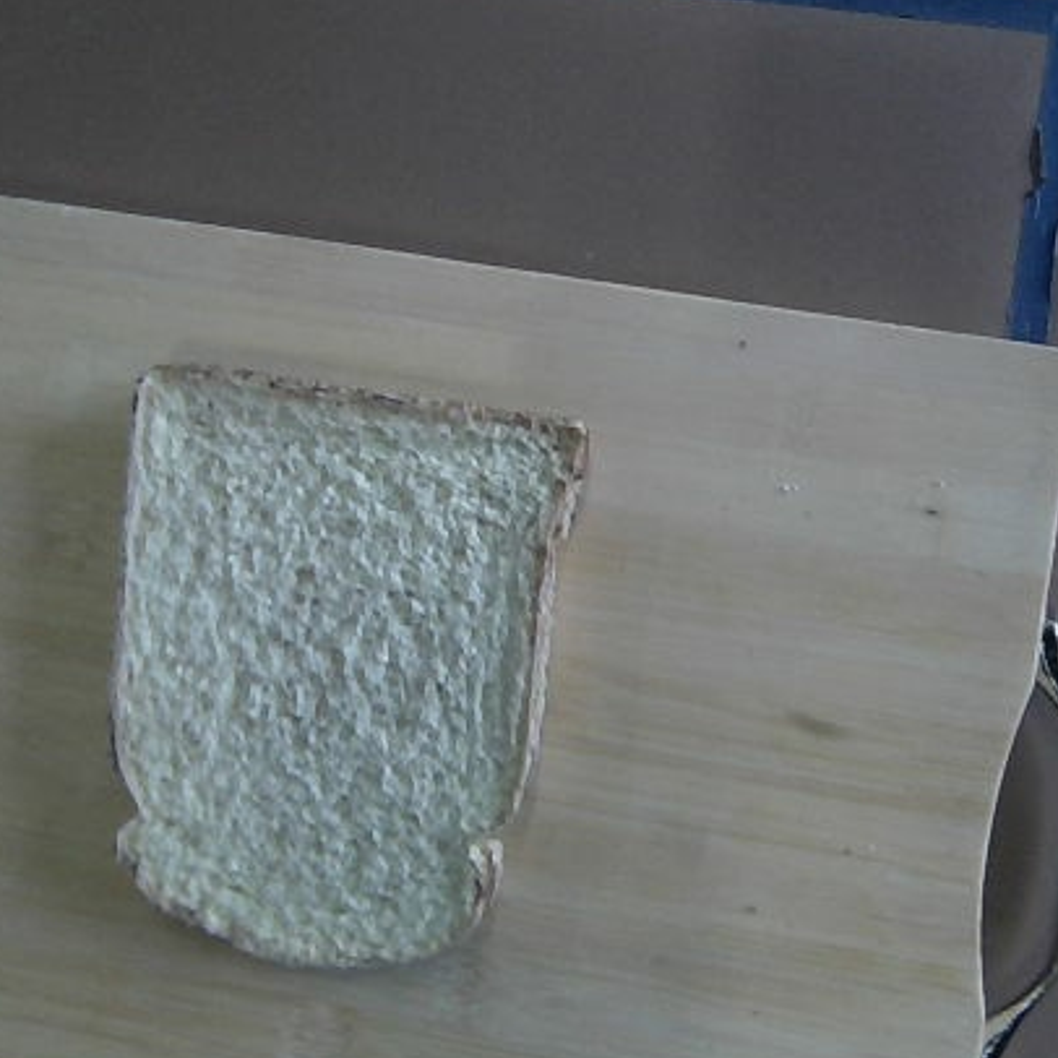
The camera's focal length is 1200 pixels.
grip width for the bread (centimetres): 11
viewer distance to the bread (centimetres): 30
